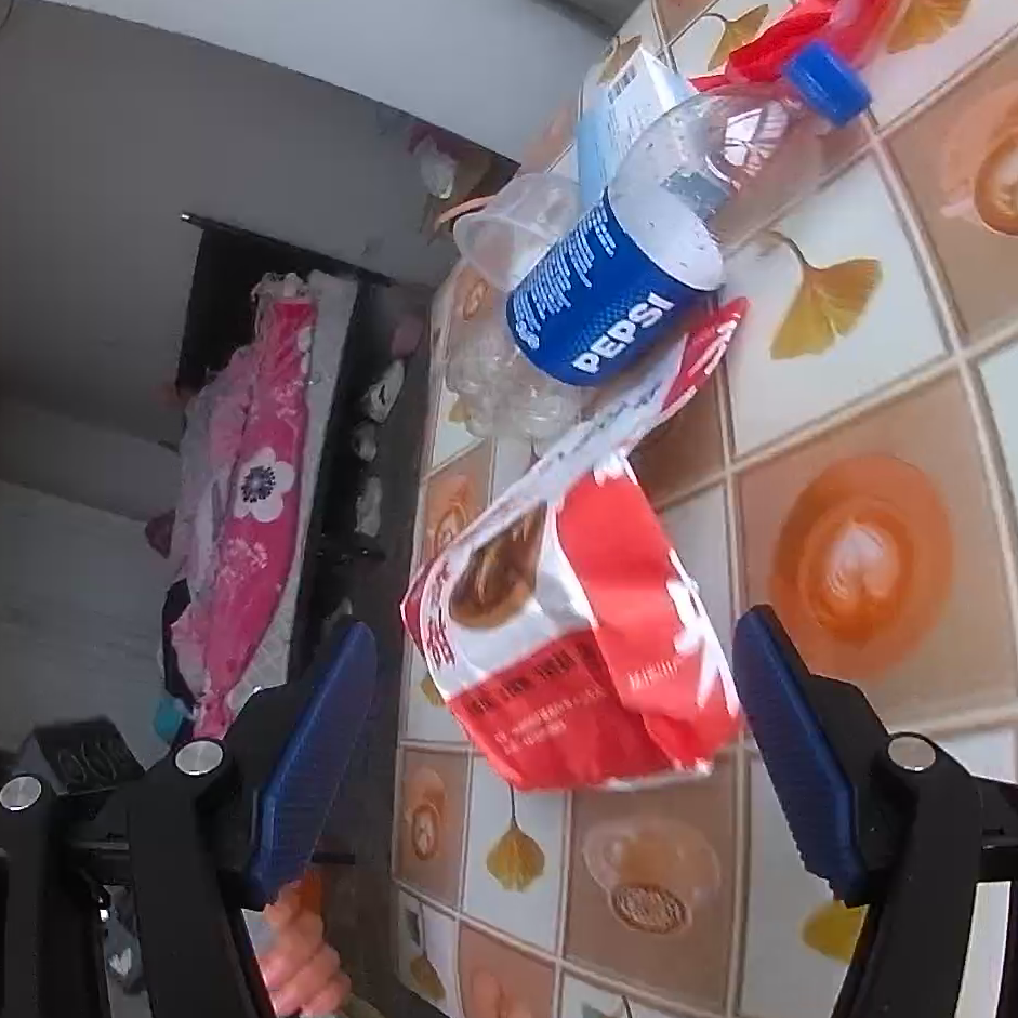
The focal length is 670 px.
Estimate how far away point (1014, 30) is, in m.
0.15
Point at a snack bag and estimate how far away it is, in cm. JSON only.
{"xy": [624, 645], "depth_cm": 18.6}
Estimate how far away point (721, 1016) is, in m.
0.16
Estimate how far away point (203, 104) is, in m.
1.51
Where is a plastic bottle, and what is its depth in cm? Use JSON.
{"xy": [727, 157], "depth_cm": 21.1}
